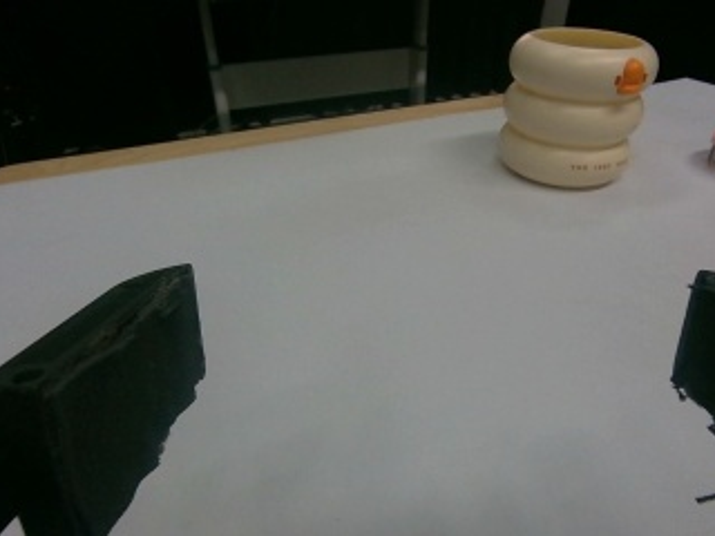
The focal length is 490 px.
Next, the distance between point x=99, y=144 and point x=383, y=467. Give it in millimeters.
about 1764 millimeters
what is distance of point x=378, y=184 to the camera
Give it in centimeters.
about 37.2 centimeters
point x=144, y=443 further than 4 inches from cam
no
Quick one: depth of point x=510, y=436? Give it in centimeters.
about 18.8 centimeters
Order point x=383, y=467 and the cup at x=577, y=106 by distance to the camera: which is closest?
point x=383, y=467
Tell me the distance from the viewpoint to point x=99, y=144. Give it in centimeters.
about 164.8 centimeters
